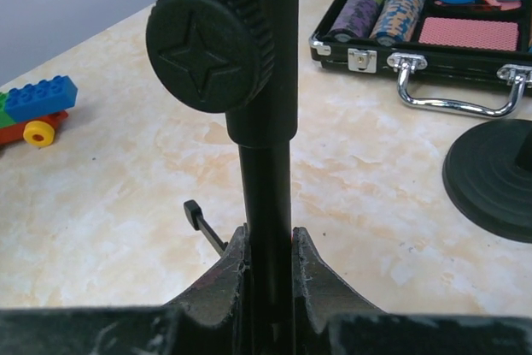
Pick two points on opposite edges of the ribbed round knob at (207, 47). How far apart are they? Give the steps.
Physical size ~ 2.6 cm
Edges: (156, 73), (265, 18)
Apparent size = sqrt((265 - 156)**2 + (73 - 18)**2) = 122 px
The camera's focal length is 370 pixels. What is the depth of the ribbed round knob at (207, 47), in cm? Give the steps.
Depth = focal length * physical size / apparent size = 370 * 2.6 / 122 = 7.9 cm
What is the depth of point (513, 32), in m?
0.36
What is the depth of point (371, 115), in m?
0.35
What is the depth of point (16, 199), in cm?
35.9
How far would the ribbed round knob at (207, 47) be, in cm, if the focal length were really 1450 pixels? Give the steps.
Depth = focal length * physical size / apparent size = 1450 * 2.6 / 122 = 30.9 cm
